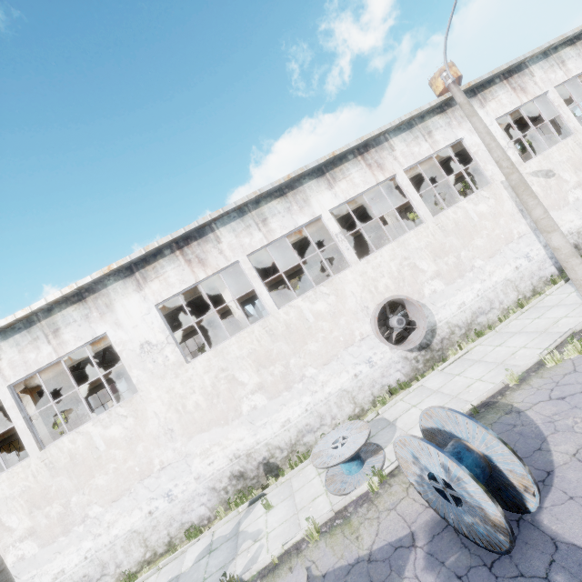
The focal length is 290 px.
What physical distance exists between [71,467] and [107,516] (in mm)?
2151

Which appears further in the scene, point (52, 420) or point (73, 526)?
point (52, 420)

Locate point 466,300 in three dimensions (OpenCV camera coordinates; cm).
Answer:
(771, 42, 1281)

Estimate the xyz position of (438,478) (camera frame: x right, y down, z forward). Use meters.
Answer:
(2.57, 3.26, 5.06)

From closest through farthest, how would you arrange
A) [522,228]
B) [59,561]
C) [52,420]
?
[59,561] → [522,228] → [52,420]

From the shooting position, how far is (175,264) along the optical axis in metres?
11.7

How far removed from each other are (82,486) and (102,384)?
2021cm

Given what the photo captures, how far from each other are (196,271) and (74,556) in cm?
1070

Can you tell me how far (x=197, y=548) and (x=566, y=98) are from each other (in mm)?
38924

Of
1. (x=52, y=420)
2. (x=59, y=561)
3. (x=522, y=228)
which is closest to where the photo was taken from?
(x=59, y=561)

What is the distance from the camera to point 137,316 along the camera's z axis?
11258 millimetres

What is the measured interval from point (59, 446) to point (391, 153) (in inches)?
700

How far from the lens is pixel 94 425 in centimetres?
1059

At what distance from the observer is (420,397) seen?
1052cm

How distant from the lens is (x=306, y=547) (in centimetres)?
702

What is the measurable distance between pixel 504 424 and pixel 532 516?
2.58 m

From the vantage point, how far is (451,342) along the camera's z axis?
1248cm

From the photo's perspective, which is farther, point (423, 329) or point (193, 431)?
point (423, 329)

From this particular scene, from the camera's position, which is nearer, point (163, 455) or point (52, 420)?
point (163, 455)

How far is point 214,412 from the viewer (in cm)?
1109

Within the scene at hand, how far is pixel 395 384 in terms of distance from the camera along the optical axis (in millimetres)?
11969

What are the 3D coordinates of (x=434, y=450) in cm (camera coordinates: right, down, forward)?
(233, 259, 473)

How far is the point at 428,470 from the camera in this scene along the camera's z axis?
5.18m
